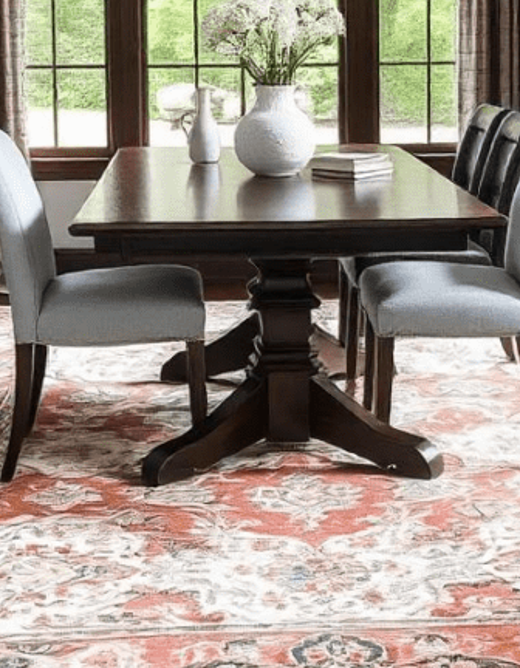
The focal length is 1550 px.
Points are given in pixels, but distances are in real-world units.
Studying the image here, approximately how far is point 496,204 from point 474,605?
83.1 inches

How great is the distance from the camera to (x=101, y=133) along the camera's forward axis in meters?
7.34

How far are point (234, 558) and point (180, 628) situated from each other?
420mm

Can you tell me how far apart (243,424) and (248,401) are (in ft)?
0.23

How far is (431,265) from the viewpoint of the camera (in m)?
4.67

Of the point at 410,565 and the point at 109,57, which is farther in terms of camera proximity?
the point at 109,57

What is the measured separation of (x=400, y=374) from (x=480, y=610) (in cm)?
226

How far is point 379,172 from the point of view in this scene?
15.6 feet

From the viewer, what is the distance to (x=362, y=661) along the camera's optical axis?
9.78 ft

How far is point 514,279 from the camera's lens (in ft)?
14.7

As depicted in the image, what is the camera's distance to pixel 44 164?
7.29m

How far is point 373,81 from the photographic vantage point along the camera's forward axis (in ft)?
23.9

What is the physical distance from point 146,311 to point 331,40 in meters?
3.41

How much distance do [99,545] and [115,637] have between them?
22.3 inches

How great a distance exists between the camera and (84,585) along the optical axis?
3.40 meters

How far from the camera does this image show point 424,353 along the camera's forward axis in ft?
19.0

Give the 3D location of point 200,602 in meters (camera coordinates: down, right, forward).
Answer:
(0.56, -0.12, 3.30)

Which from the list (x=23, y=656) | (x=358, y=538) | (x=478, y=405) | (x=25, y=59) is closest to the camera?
(x=23, y=656)

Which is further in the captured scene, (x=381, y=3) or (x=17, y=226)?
(x=381, y=3)

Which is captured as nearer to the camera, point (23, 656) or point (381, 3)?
point (23, 656)

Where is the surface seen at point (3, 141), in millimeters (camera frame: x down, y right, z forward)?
(-550, -731, 4419)

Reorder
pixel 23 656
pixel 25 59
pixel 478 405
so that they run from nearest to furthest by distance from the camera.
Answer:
pixel 23 656 < pixel 478 405 < pixel 25 59

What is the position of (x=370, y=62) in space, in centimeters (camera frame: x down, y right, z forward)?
(-129, 53, 728)
